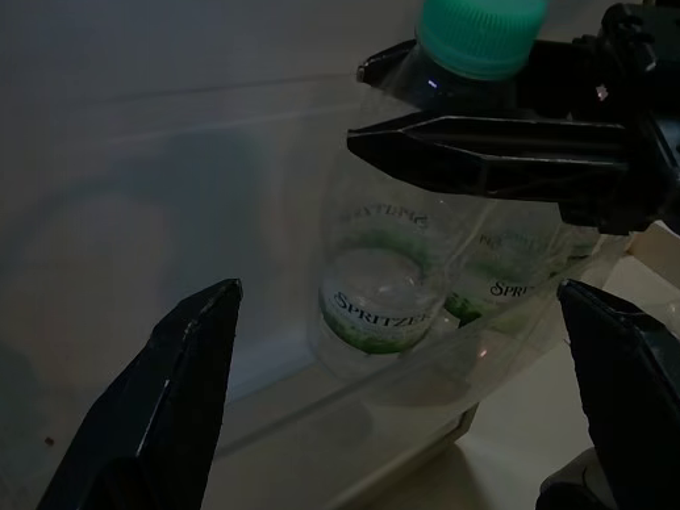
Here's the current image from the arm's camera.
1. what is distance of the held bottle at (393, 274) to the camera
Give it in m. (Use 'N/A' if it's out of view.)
0.191 metres
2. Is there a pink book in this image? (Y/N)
N
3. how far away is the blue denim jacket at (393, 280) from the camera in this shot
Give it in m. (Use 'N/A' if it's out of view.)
N/A
